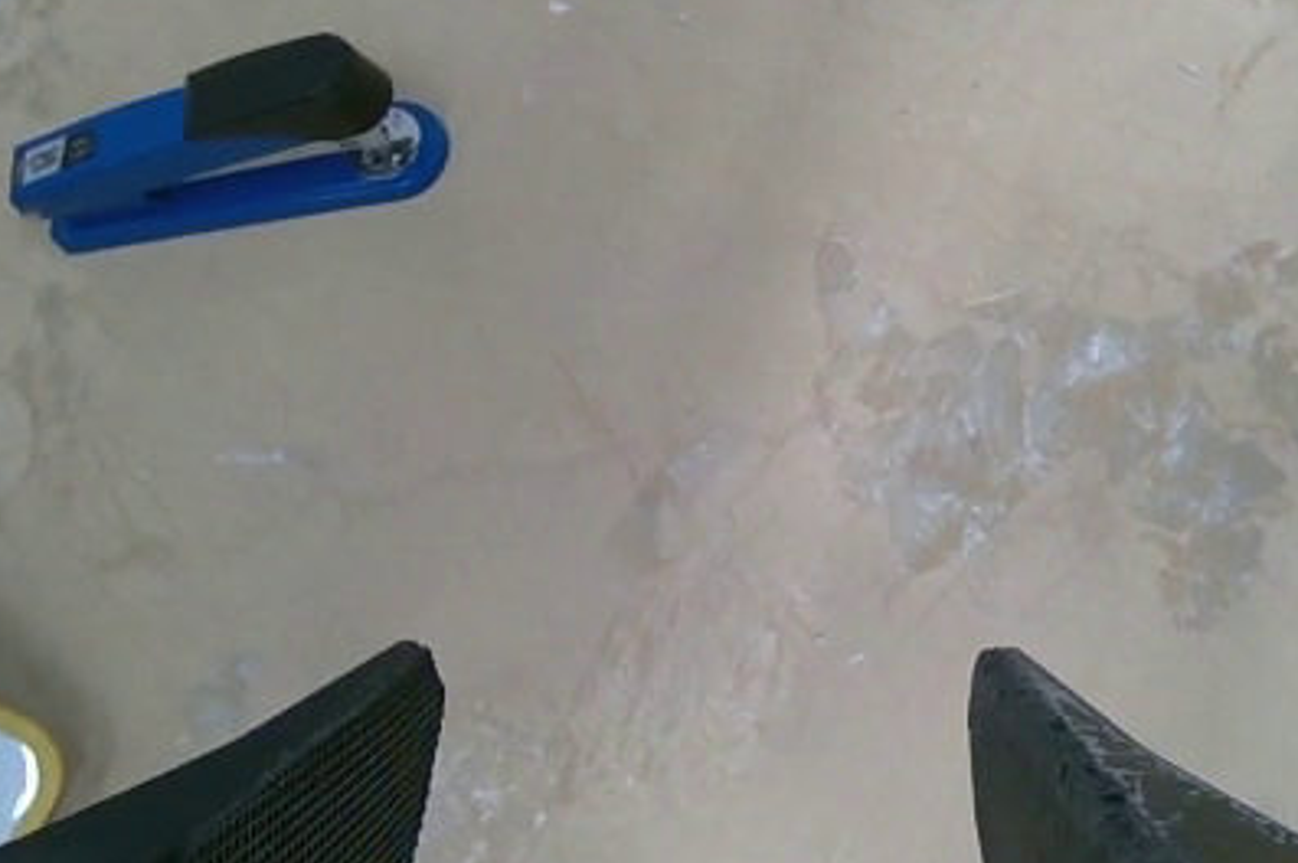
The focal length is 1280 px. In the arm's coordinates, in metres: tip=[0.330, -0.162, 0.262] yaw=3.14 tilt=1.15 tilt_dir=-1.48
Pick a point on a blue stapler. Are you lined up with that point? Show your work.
Blue stapler: pixel (240, 142)
Going straight down, the gripper lands at: (901, 797)
Offset right in the picture ≈ -0.207 m
Offset up in the picture ≈ 0.210 m
Picture right, in the arm's axes = (cos(yaw), sin(yaw)) = (cos(3.14), sin(3.14)) = (-1.000, 0.002)
Picture up, in the arm's axes = (-sin(yaw), cos(yaw)) = (-0.002, -1.000)
Move = offset right · picture right + offset up · picture up = -0.207 · (-1.000, 0.002) + 0.210 · (-0.002, -1.000) = (0.207, -0.210) m
Goal = tip + move = (0.330, -0.162) + (0.207, -0.210) = (0.537, -0.372) m
Length of the move = √(0.207² + (-0.210)²) = 0.295 m
Lined up (within 0.02 m)? 0.295 ≥ 0.02, so no
